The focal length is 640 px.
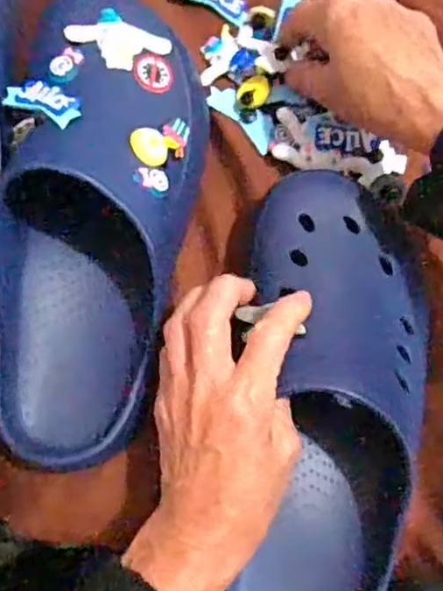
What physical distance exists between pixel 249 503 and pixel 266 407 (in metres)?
0.05

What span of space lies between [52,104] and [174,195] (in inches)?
3.47

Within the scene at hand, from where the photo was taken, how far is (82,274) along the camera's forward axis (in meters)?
0.41

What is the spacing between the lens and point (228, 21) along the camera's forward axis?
48.1 cm

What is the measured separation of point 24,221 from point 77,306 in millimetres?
62

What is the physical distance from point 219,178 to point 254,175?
0.02 meters

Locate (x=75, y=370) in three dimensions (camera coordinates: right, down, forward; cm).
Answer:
(-9.2, 4.8, 39.8)

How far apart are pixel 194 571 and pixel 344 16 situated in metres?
0.32

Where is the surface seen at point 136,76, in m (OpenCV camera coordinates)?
(-0.054, -0.136, 0.407)

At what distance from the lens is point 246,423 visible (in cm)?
31.4

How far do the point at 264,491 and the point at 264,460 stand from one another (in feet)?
0.05

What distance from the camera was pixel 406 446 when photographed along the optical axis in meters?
0.34

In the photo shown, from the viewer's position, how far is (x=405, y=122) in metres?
0.35

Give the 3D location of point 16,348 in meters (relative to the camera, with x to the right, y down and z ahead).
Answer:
(-0.127, 0.033, 0.390)

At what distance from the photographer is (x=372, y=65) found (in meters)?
0.36

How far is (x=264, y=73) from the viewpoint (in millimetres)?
448

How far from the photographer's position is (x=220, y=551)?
0.31 metres

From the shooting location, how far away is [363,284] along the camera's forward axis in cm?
37.8
